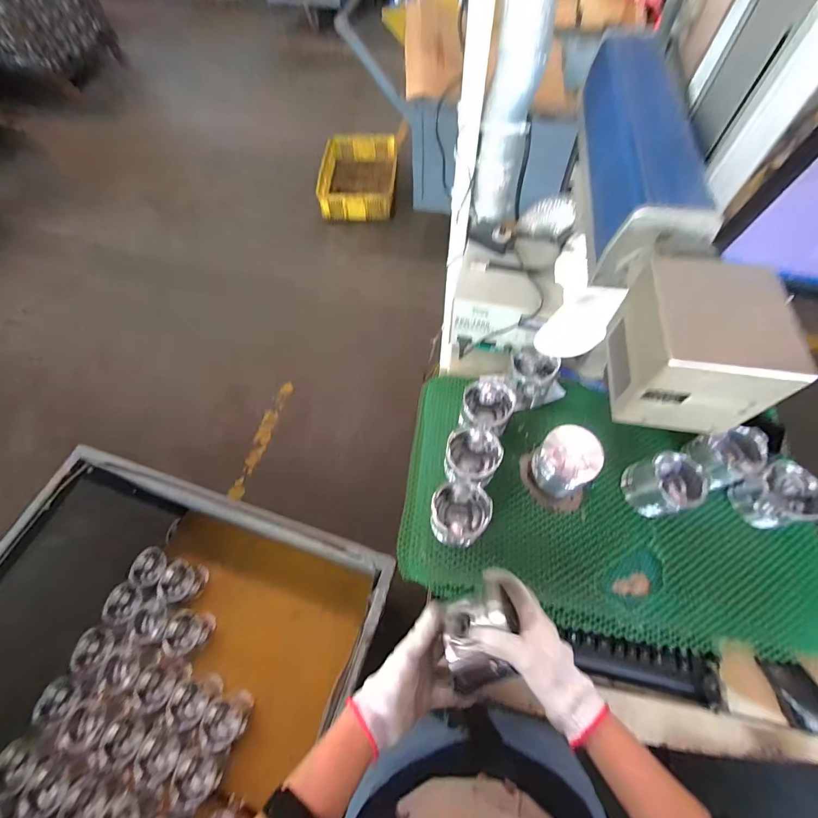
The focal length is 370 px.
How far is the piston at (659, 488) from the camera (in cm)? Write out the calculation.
Opposite edges: (620, 484), (709, 484)
Real size ≈ 14.8 cm
Size in the image = 709 - 620 = 89 px
Depth = focal length × real size / size in the image = 370 × 14.8 / 89 = 61.5 cm
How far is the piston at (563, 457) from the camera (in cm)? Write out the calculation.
Opposite edges: (567, 424), (567, 497)
Real size ≈ 12.1 cm
Size in the image = 497 - 424 = 73 px
Depth = focal length × real size / size in the image = 370 × 12.1 / 73 = 61.3 cm
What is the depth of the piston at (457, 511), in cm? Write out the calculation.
Opposite edges: (460, 482), (460, 548)
Real size ≈ 10.9 cm
Size in the image = 548 - 482 = 66 px
Depth = focal length × real size / size in the image = 370 × 10.9 / 66 = 61.1 cm
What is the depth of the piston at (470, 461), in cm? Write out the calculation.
Opposite edges: (476, 427), (477, 484)
Real size ≈ 9.8 cm
Size in the image = √((477 - 476)² + (484 - 427)²) = 57 px
Depth = focal length × real size / size in the image = 370 × 9.8 / 57 = 63.6 cm
